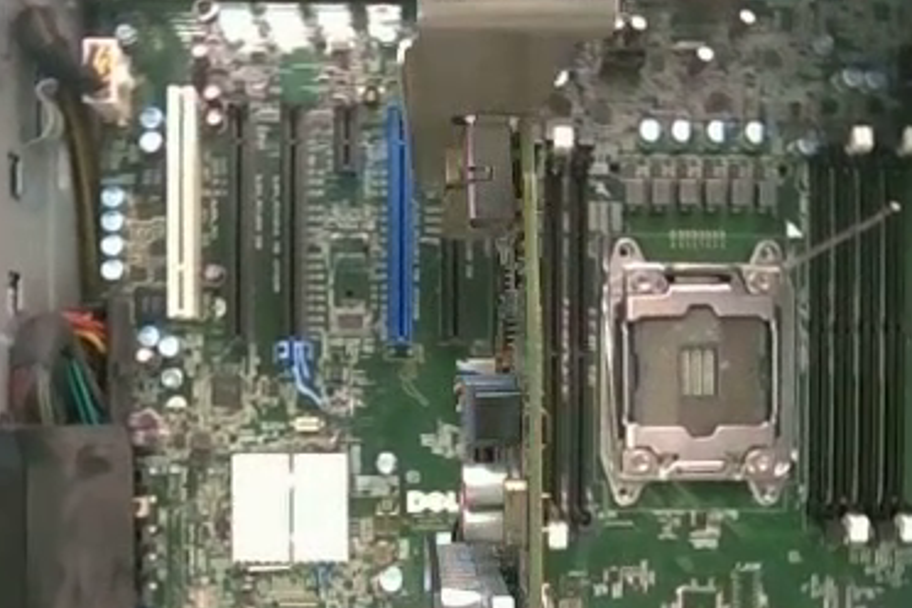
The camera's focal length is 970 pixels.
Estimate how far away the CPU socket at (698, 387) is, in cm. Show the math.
Actual size ≈ 8.3 cm
Opposite edges: (698, 265), (698, 479)
Apparent size = 479 − 265 = 214 px
Distance from the camera = focal length × actual size / apparent size = 970 × 8.3 / 214 = 37.6 cm
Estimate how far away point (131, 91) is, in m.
0.363
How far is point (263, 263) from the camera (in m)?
0.370
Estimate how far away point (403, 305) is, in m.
0.362
